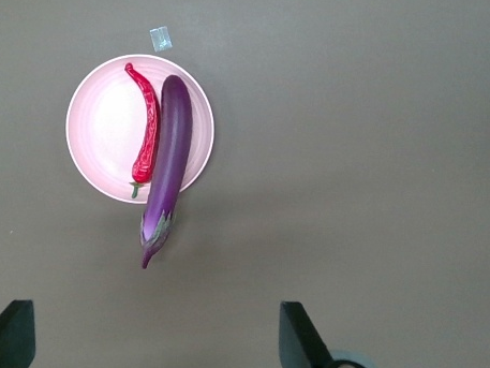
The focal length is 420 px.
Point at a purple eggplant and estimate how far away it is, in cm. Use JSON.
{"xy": [175, 108], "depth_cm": 51.4}
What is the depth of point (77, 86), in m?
0.577
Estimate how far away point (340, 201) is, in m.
0.571
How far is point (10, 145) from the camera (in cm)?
59.1
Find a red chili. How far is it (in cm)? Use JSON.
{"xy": [142, 171], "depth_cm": 55.2}
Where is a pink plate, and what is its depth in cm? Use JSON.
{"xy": [106, 114], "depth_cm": 57.1}
